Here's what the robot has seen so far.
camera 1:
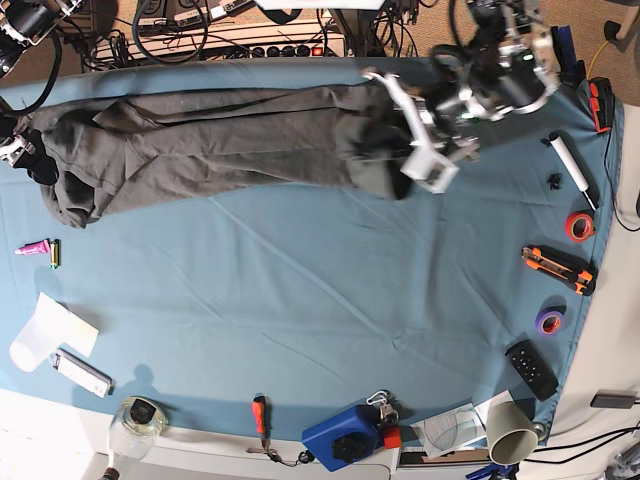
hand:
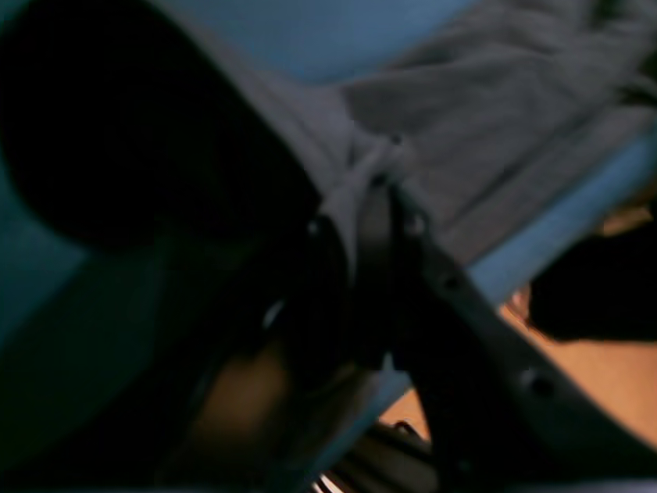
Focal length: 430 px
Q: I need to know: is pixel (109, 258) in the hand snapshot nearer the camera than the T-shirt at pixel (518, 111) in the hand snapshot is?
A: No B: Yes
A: B
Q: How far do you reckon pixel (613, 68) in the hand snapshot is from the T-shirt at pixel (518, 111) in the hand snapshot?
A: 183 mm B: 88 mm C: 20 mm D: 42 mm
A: B
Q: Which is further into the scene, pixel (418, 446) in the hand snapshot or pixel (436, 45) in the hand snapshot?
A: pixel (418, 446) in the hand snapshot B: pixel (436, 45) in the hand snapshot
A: A
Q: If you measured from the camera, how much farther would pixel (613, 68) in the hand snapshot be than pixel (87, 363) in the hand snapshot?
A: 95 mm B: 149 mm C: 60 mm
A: A
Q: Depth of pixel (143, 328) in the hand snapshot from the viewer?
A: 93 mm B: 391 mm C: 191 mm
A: C
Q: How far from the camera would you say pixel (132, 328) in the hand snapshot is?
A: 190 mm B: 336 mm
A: A
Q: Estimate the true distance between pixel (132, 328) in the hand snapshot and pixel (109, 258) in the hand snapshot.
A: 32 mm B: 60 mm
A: A
